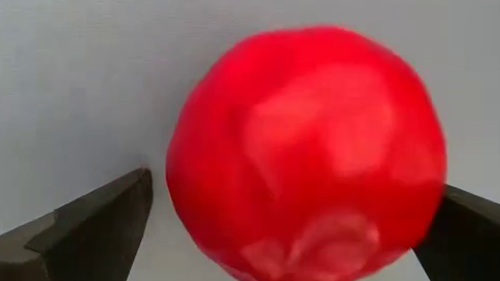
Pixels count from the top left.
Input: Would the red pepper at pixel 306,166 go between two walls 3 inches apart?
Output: yep
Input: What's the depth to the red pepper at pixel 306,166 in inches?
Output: 2.4
